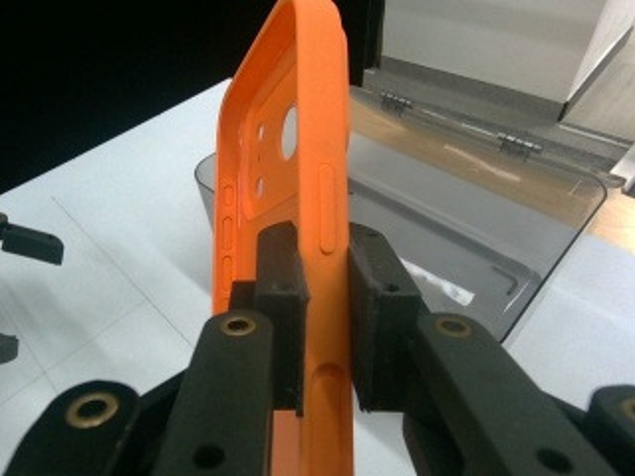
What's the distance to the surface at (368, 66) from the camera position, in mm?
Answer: 1941
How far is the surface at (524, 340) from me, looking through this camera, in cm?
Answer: 31.8
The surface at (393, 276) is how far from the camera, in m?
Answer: 0.083
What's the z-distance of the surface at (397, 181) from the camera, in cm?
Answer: 44.1
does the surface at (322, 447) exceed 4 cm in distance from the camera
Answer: Yes.
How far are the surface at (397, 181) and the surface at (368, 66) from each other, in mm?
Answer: 1664
